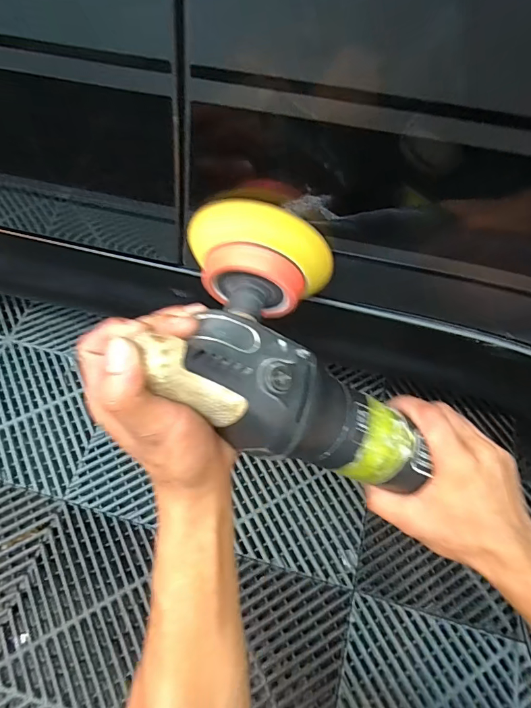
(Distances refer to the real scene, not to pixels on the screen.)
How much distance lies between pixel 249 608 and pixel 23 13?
37.41 inches

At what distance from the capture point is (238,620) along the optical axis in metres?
0.28

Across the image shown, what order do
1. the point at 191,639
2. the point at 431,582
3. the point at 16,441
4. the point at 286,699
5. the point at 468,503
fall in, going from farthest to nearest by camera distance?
the point at 16,441
the point at 431,582
the point at 286,699
the point at 468,503
the point at 191,639

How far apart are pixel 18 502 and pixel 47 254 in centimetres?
33.6

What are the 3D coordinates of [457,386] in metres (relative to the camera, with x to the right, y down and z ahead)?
(0.211, 0.036, 0.462)

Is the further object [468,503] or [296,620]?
[296,620]

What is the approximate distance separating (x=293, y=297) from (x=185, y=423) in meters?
0.11

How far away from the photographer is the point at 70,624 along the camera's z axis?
504mm

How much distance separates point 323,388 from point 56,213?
0.62 m

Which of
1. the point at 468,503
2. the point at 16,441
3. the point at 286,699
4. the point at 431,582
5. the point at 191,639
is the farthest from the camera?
the point at 16,441

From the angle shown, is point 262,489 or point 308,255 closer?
point 308,255

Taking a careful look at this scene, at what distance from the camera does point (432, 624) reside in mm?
513

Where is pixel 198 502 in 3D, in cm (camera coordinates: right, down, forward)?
(-4.1, 9.1, 25.8)

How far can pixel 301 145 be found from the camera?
0.31m

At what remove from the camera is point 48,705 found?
47.1 centimetres

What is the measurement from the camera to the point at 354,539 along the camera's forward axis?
1.821 ft

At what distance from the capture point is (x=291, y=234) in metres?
0.27

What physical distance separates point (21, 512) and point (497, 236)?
0.64 metres

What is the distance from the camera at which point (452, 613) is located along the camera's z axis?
0.52 m

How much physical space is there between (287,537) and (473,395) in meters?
0.30

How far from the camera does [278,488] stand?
0.58 metres

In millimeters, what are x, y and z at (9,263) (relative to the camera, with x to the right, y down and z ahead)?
(-286, -102, 475)
